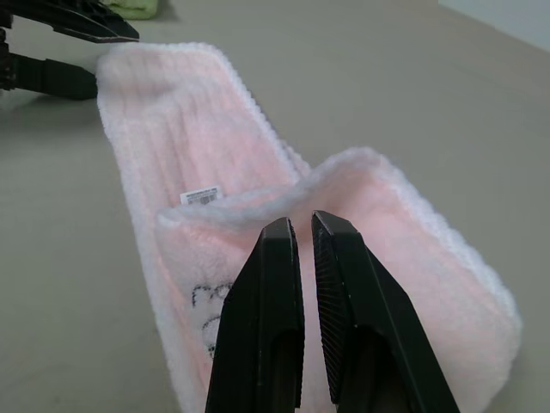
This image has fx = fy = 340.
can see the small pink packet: NO
pixel of the small white tag: (200, 195)
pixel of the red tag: not visible
distance camera to the spot at (79, 249): 7 inches
closer one (the spot at (176, 167), the spot at (161, 286)): the spot at (161, 286)
